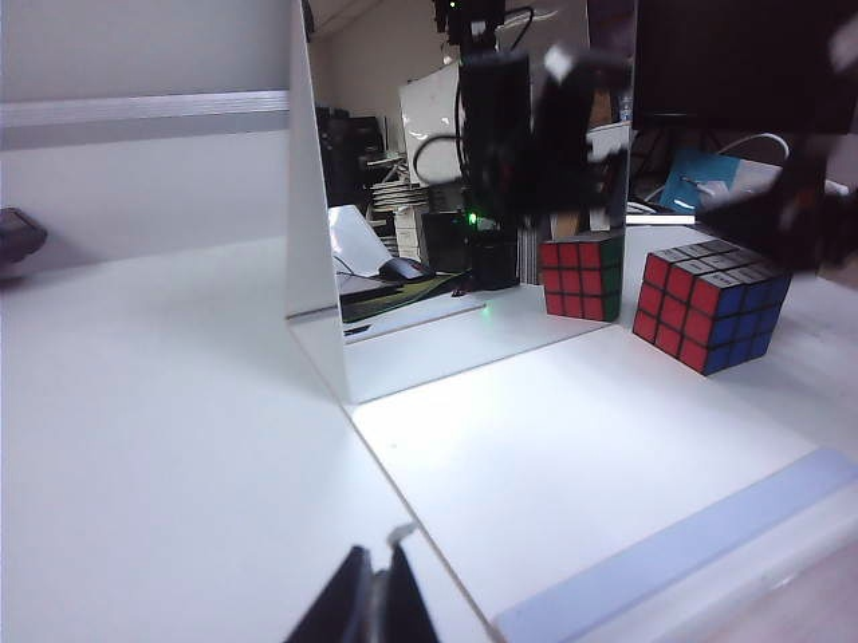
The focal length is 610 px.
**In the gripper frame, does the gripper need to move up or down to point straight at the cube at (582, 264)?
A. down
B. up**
A

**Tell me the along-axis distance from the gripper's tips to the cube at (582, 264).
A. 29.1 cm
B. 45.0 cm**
A

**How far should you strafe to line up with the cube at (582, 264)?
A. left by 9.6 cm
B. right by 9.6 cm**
B

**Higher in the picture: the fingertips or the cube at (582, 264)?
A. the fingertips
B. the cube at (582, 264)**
B

